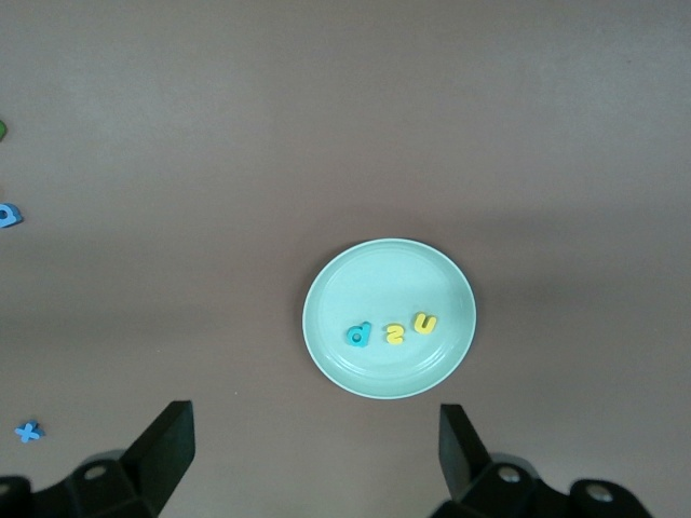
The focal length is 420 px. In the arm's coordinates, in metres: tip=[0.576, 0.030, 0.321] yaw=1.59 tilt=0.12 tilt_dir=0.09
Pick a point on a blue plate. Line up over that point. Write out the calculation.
Blue plate: pixel (378, 286)
Going straight down, the gripper lands at: (333, 247)
Offset right in the picture ≈ 0.052 m
Offset up in the picture ≈ -0.046 m
Picture right, in the arm's axes = (cos(yaw), sin(yaw)) = (cos(1.59), sin(1.59)) = (-0.019, 1.000)
Picture up, in the arm's axes = (-sin(yaw), cos(yaw)) = (-1.000, -0.019)
Move = offset right × picture right + offset up × picture up = 0.052 × (-0.019, 1.000) + (-0.046) × (-1.000, -0.019) = (0.045, 0.053) m
Goal = tip + move = (0.576, 0.030) + (0.045, 0.053) = (0.621, 0.083) m
Length of the move = √(0.045² + 0.053²) = 0.070 m
Lined up before moving (within 0.02 m)? 0.070 ≥ 0.02, so no
